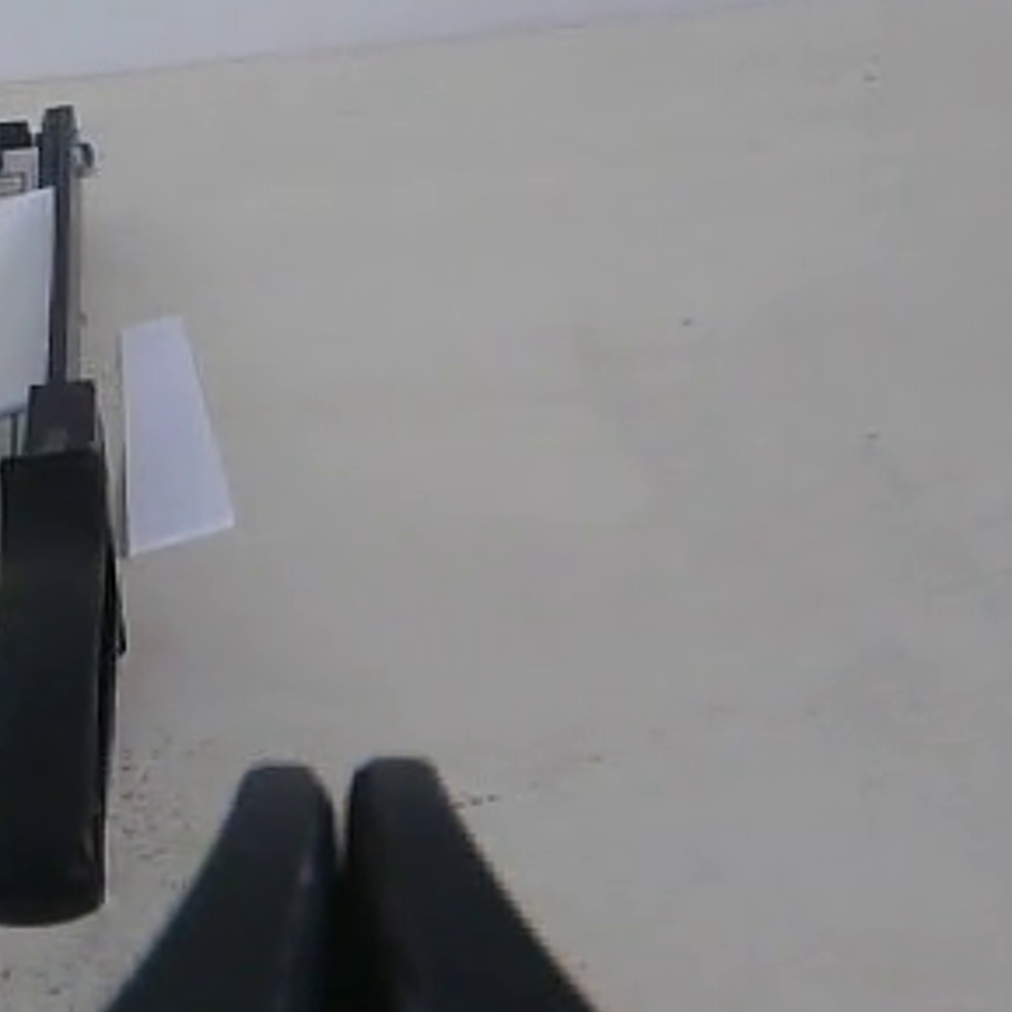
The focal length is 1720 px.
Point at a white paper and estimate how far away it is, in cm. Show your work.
Pixel: (180, 481)
Edges: (129, 440), (212, 428)
Apparent size = √((212 − 129)² + (440 − 428)²) = 84 px
Real size ≈ 2.3 cm
Distance = focal length × real size ÷ apparent size = 1720 × 2.3 ÷ 84 = 47.1 cm
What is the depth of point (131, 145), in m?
0.612
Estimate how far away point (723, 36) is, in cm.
65.4
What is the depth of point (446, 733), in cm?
36.9
